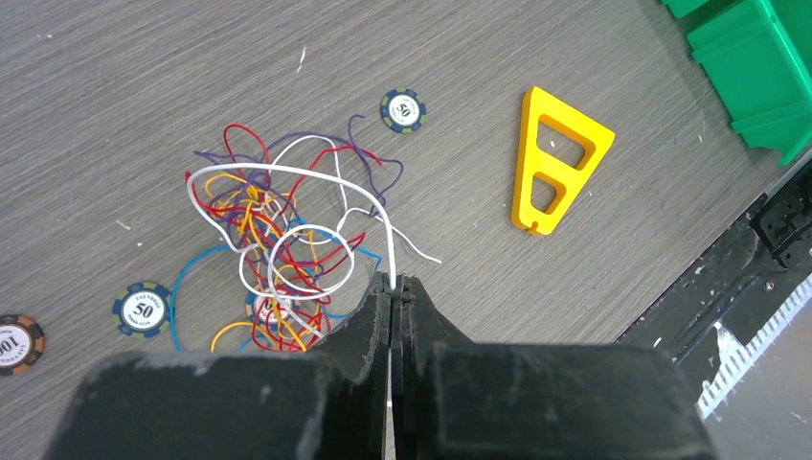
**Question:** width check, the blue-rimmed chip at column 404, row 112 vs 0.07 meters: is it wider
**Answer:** no

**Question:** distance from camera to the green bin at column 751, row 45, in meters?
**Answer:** 0.399

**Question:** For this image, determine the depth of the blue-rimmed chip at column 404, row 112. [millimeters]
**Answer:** 359

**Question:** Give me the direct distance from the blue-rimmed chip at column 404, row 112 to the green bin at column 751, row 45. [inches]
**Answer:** 13.7

